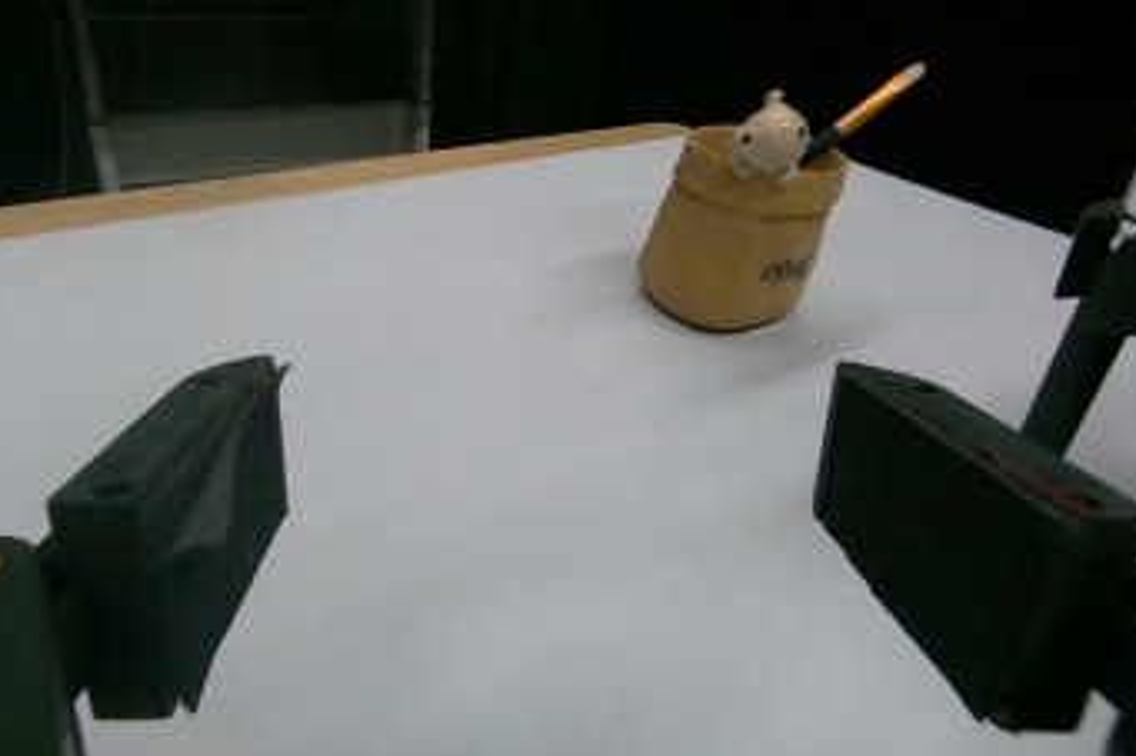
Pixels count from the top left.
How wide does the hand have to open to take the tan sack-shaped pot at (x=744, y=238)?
7.3 cm
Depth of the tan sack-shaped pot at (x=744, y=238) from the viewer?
31.7 cm
